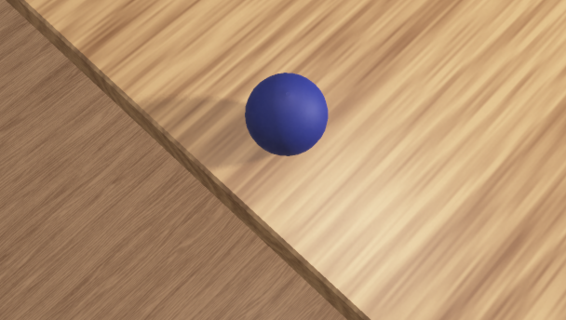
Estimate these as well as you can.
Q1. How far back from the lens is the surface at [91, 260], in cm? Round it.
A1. around 121 centimeters

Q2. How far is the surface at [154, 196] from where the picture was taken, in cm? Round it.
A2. around 126 centimeters

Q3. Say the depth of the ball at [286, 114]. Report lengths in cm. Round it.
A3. around 31 centimeters

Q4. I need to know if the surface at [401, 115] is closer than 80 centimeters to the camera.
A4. yes

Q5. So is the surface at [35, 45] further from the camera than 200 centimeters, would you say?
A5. no

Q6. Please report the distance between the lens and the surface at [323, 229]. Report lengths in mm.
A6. around 328 millimeters

